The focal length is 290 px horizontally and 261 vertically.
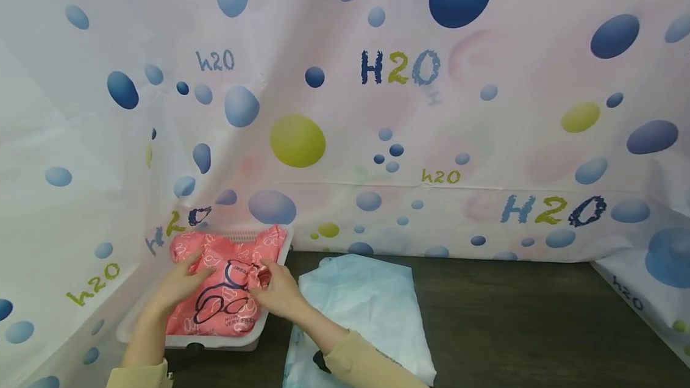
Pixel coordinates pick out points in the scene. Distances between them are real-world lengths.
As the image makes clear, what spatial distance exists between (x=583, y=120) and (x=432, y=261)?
1.490ft

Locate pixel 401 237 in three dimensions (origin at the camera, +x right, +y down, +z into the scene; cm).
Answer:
(14.1, 12.0, 72.5)

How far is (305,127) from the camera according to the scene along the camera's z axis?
58.2cm

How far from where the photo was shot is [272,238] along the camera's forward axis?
0.671 meters

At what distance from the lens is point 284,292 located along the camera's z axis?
44.1 centimetres

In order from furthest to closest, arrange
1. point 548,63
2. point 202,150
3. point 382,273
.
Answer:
1. point 382,273
2. point 202,150
3. point 548,63

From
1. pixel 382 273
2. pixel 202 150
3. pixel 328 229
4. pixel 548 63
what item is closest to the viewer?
pixel 548 63

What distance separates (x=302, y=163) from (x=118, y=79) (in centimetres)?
34.3

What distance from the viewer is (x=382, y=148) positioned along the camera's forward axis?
595 millimetres

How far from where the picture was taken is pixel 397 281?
643mm

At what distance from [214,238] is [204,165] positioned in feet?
0.679

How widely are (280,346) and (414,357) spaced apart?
10.63 inches

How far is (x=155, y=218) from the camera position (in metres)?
0.590

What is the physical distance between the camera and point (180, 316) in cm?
50.8

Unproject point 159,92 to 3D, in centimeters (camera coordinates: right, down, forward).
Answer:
(-34.6, -20.9, 52.6)

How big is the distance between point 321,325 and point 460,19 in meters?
0.554

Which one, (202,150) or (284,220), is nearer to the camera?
(202,150)

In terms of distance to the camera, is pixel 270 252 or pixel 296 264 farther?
pixel 296 264

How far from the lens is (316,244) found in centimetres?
77.1

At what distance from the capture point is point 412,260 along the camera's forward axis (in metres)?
0.760

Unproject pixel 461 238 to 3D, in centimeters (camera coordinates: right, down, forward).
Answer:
(28.4, 12.1, 70.9)

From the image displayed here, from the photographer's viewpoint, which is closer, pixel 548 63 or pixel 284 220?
pixel 548 63

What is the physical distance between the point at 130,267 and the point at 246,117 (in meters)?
0.363
